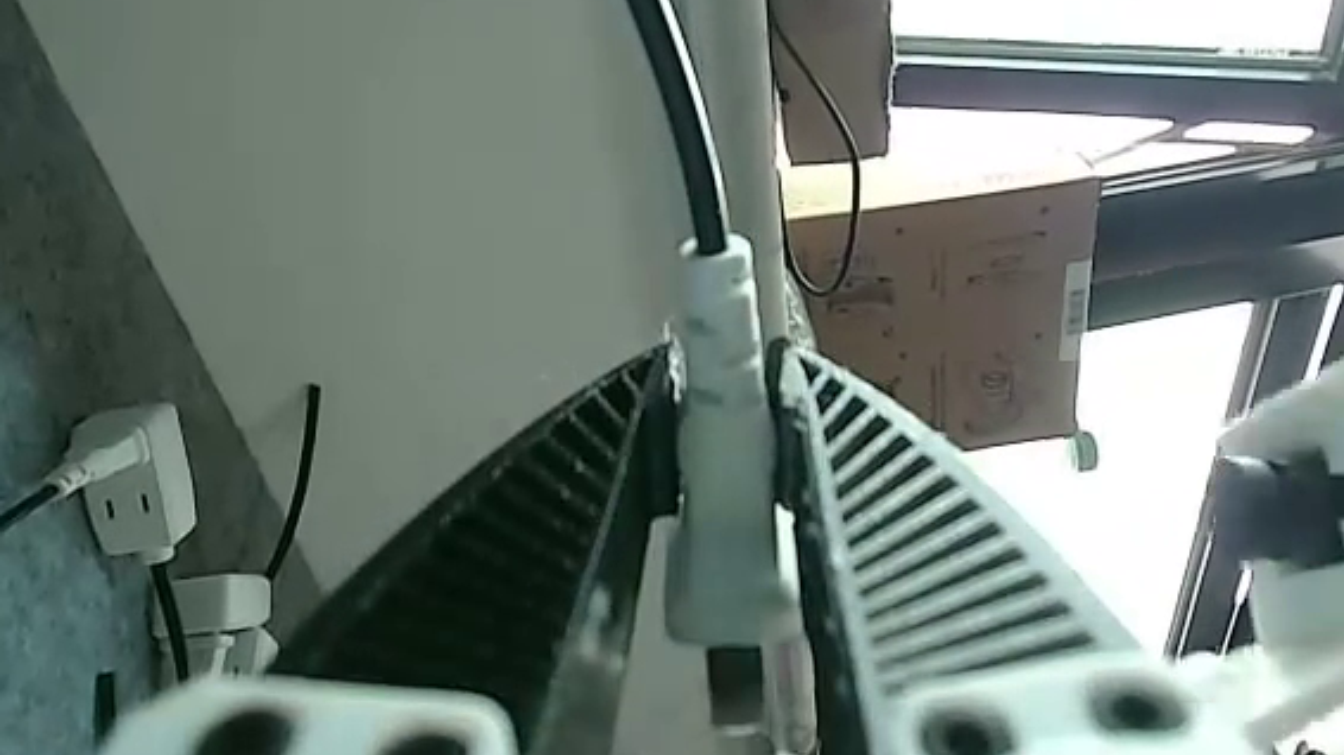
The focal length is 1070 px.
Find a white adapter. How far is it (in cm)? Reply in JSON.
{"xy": [138, 506], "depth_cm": 37.1}
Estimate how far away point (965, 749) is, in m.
0.074
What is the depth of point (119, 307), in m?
0.418
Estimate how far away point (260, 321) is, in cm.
47.2
